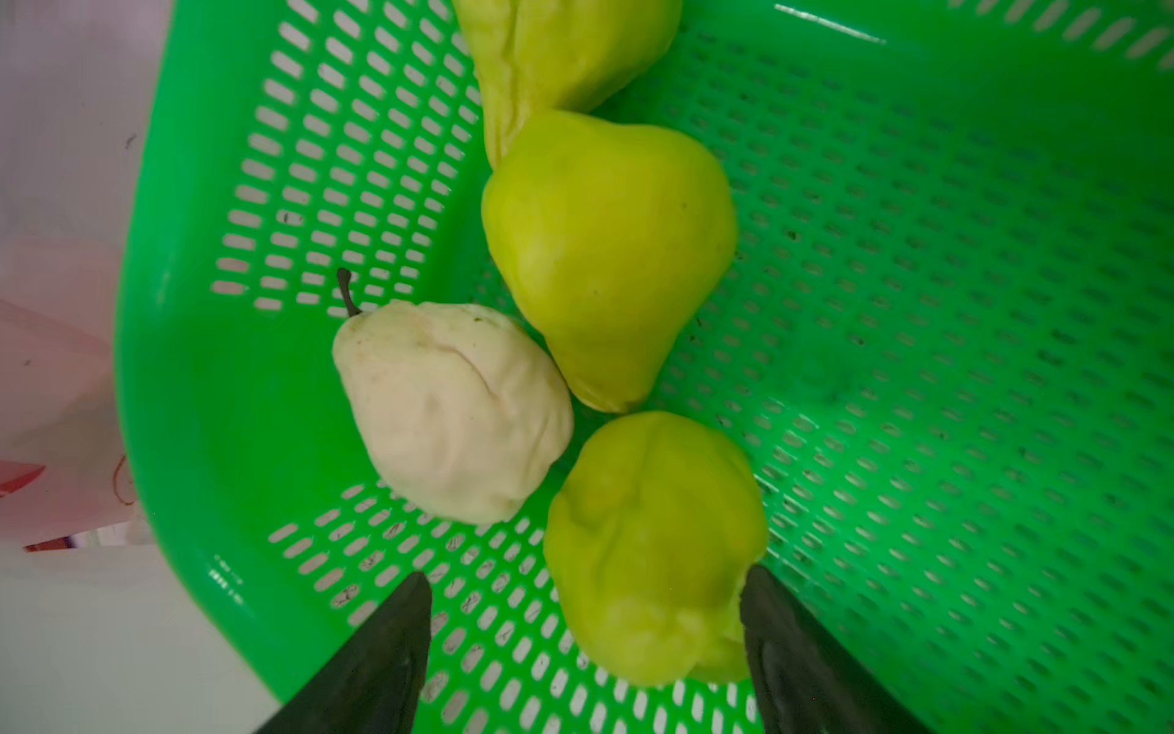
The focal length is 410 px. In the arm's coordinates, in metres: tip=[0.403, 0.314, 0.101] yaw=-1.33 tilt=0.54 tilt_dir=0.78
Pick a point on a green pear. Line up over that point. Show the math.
Green pear: at (653, 547)
Going straight down, the gripper lands at: (601, 562)
Offset right in the picture ~ 0.014 m
Offset up in the picture ~ 0.005 m
Picture right, in the arm's axes = (cos(yaw), sin(yaw)) = (cos(-1.33), sin(-1.33)) = (0.238, -0.971)
Picture up, in the arm's axes = (-sin(yaw), cos(yaw)) = (0.971, 0.238)
Move = offset right * picture right + offset up * picture up = 0.014 * (0.238, -0.971) + 0.005 * (0.971, 0.238) = (0.008, -0.012) m
Target = tip + move = (0.403, 0.314) + (0.008, -0.012) = (0.411, 0.302) m
Length of the move = sqrt(0.008**2 + (-0.012)**2) = 0.014 m
Lined up before moving (within 0.02 m)? 0.014 < 0.02, so yes
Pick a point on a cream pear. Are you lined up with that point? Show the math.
Cream pear: at (452, 413)
Going straight down, the gripper lands at: (601, 562)
Offset right in the picture ~ -0.046 m
Offset up in the picture ~ 0.035 m
Picture right, in the arm's axes = (cos(yaw), sin(yaw)) = (cos(-1.33), sin(-1.33)) = (0.238, -0.971)
Picture up, in the arm's axes = (-sin(yaw), cos(yaw)) = (0.971, 0.238)
Move = offset right * picture right + offset up * picture up = -0.046 * (0.238, -0.971) + 0.035 * (0.971, 0.238) = (0.023, 0.053) m
Target = tip + move = (0.403, 0.314) + (0.023, 0.053) = (0.426, 0.367) m
Length of the move = sqrt(0.023**2 + 0.053**2) = 0.058 m
Lined up (within 0.02 m)? 0.058 >= 0.02, so no
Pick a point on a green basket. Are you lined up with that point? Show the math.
Green basket: at (190, 382)
Going straight down, the gripper lands at: (601, 562)
Offset right in the picture ~ -0.128 m
Offset up in the picture ~ 0.043 m
Picture right, in the arm's axes = (cos(yaw), sin(yaw)) = (cos(-1.33), sin(-1.33)) = (0.238, -0.971)
Picture up, in the arm's axes = (-sin(yaw), cos(yaw)) = (0.971, 0.238)
Move = offset right * picture right + offset up * picture up = -0.128 * (0.238, -0.971) + 0.043 * (0.971, 0.238) = (0.011, 0.135) m
Target = tip + move = (0.403, 0.314) + (0.011, 0.135) = (0.414, 0.449) m
Length of the move = sqrt(0.011**2 + 0.135**2) = 0.135 m
Lined up (within 0.02 m)? 0.135 >= 0.02, so no
